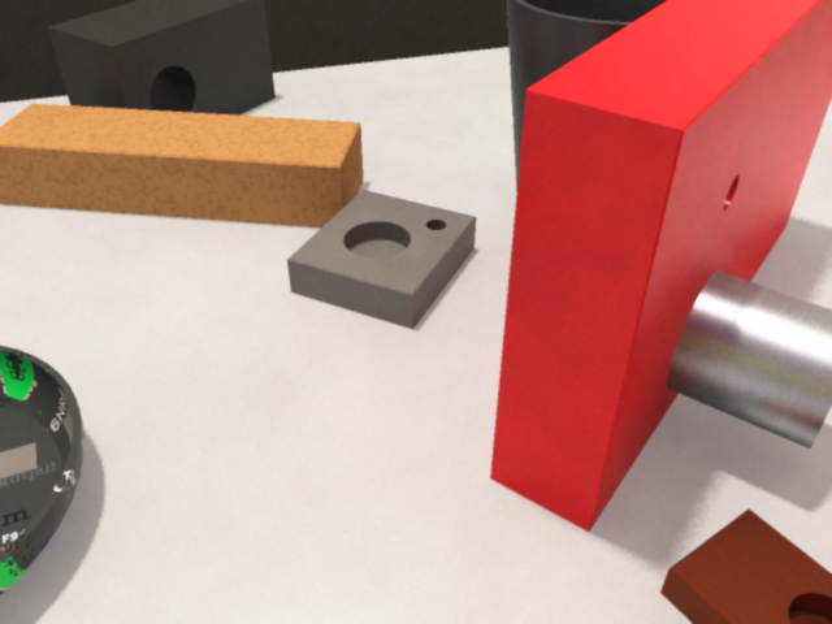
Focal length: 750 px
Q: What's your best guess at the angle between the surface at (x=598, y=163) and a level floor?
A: 90 degrees
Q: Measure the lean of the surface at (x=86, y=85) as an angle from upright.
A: 0 degrees
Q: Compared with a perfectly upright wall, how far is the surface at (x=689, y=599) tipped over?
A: 0 degrees
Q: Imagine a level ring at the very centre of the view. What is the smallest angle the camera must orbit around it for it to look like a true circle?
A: 52 degrees
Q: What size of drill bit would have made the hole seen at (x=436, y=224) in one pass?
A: 0.9 cm
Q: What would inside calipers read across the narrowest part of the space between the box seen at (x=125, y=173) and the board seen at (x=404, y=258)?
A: 0.4 cm
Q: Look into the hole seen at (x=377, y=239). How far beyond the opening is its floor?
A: 0.9 cm
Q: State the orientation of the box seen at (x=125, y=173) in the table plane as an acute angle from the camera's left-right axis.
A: 8 degrees
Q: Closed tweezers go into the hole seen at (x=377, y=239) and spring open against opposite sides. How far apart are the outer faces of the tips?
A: 2.8 cm
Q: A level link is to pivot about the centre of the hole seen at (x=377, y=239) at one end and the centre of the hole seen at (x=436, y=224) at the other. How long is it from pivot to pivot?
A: 2.7 cm
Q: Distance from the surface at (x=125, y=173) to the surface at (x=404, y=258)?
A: 14.2 cm
